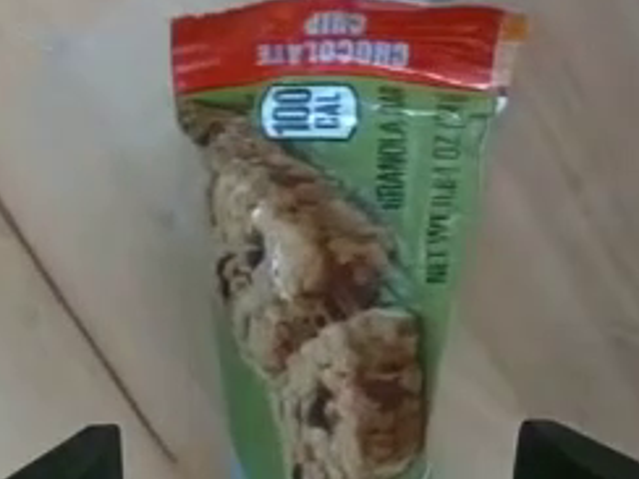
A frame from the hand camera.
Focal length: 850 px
(1) Need the camera-distance difference: pixel (121, 226) minus pixel (454, 176). I need it in meters. No need to be exact. Tell me briefly.
Solution: Roughly 0.02 meters farther from the camera.
(2) Please compute the straight-line distance between pixel (394, 352) and pixel (375, 443). I need it in meters. No need to be exact. Tell me briefly.
Solution: About 0.01 meters apart.
(3) How far from pixel (470, 433) is pixel (454, 176)? I need it in meters. No need to be exact. Tell me briefly.
Solution: That's roughly 0.04 meters.
(4) Tell me the distance from the camera to pixel (394, 352). I need it in meters. No need to be exact. Tell me briefly.
Solution: I'd say 0.10 meters.
(5) Where along the depth axis is pixel (339, 61), counting from the camera? I need it in meters. No need to be exact. Tell me briefly.
Solution: The depth is 0.10 meters.
(6) What is the distance between the camera and pixel (48, 126)? I need it in meters. No need to be exact. Tell me briefly.
Solution: Approximately 0.13 meters.
(7) does pixel (470, 433) exceed 0.2 meters in distance from the camera
True or false?
Solution: False.
(8) How far is pixel (339, 61) from pixel (121, 226)? I need it in meters. No need to be exact. Tell me briefly.
Solution: Around 0.04 meters.
